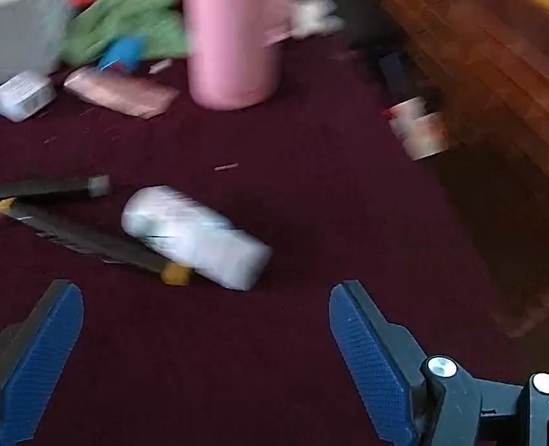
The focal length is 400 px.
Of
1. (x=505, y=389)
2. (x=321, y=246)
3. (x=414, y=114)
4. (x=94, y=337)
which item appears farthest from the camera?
(x=414, y=114)

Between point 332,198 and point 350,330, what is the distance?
0.622 feet

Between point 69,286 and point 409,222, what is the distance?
236mm

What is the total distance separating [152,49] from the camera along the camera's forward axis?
0.38 meters

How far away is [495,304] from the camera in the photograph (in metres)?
0.24

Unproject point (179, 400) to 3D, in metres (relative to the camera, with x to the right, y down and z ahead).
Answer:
(-0.046, 0.095, 0.191)

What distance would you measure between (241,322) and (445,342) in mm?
127

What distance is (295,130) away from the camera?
328 mm

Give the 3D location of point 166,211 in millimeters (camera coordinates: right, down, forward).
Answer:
(-63, -7, 227)

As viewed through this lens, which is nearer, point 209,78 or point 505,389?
point 505,389

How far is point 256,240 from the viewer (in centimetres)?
26.0

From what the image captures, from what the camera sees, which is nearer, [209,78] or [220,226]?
[220,226]

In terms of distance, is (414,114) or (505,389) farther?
(414,114)

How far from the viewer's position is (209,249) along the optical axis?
219 mm

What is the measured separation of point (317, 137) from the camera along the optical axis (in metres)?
0.32

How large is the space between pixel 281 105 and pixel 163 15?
0.21 metres

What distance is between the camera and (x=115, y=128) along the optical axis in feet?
1.04

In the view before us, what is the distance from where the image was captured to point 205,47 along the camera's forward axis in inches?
11.61

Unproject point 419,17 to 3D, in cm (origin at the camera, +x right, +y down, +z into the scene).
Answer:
(41.1, -52.7, 91.2)

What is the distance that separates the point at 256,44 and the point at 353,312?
24.9 centimetres

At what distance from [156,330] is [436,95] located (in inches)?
36.42

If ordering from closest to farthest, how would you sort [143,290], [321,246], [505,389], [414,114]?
[505,389]
[143,290]
[321,246]
[414,114]

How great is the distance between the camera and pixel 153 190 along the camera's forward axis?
23.9 centimetres
